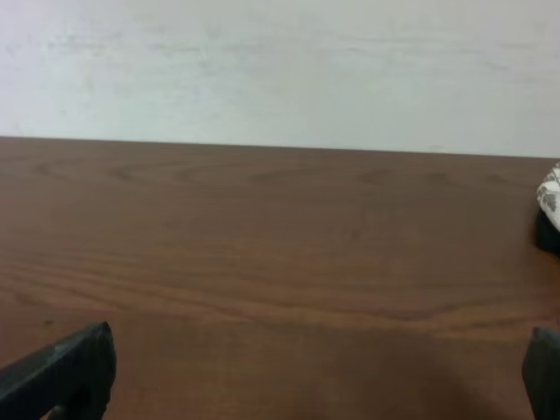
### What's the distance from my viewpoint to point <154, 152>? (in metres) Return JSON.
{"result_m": 0.644}

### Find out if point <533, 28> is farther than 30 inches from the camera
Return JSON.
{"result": false}

